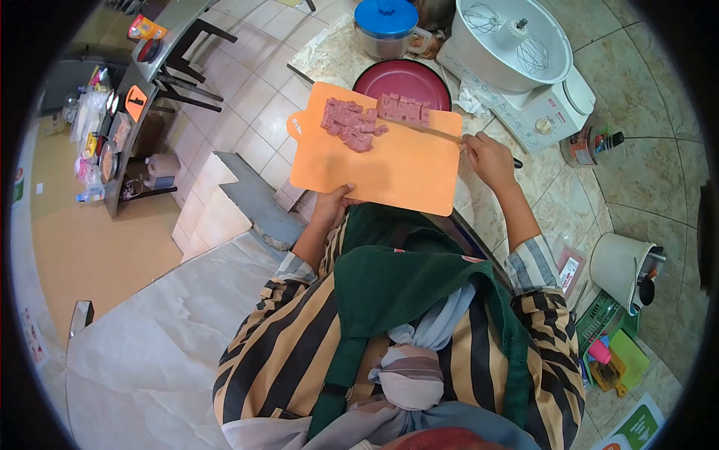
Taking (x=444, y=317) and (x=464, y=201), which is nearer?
(x=444, y=317)

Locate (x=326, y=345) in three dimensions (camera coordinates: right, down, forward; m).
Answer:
(-0.034, 0.097, 0.188)

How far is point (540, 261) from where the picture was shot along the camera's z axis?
0.29m

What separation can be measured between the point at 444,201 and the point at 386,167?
13.7cm

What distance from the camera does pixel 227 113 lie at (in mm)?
1224

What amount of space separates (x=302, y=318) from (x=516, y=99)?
1.882 ft

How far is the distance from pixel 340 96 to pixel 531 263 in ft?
1.57

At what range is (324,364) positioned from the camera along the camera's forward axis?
17.2cm

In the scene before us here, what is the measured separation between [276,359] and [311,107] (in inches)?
16.59

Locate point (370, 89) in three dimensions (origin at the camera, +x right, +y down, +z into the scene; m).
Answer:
(0.015, -0.340, 0.452)

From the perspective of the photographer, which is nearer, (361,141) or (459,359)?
(459,359)

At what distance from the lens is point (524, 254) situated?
1.010ft

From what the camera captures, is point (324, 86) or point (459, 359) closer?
point (459, 359)

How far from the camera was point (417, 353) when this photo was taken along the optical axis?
5.78 inches

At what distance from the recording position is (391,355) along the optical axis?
0.496 ft

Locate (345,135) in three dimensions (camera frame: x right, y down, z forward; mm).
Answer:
(-37, -201, 427)

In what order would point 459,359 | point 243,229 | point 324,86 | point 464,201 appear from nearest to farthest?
point 459,359 → point 324,86 → point 464,201 → point 243,229

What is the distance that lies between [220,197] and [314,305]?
916 millimetres

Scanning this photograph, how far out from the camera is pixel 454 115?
0.43 m

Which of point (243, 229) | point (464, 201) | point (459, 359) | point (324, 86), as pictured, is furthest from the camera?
point (243, 229)

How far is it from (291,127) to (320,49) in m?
0.29

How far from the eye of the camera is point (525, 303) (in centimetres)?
27.3

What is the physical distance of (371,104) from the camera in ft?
1.47
